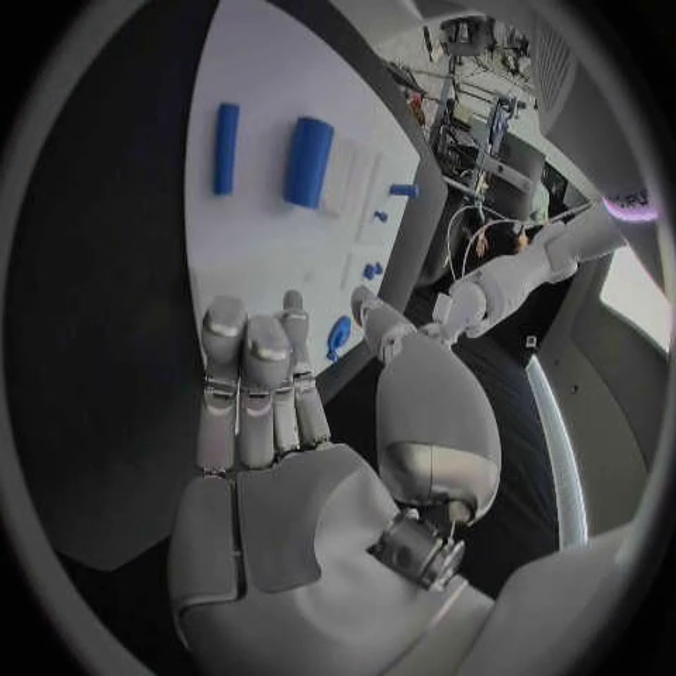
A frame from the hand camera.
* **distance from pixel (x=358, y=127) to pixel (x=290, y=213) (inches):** 5
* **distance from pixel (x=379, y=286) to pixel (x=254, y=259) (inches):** 12
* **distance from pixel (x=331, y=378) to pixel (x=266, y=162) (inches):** 16
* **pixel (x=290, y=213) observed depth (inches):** 7
